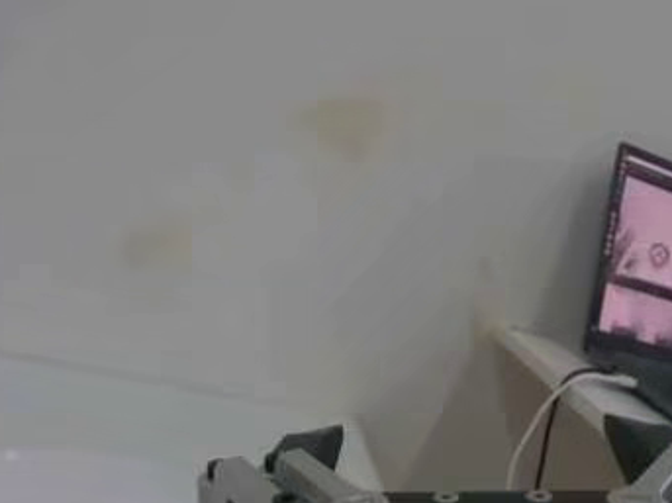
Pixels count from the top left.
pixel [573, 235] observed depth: 79 cm
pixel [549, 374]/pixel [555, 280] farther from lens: pixel [555, 280]
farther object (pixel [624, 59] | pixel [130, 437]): pixel [624, 59]
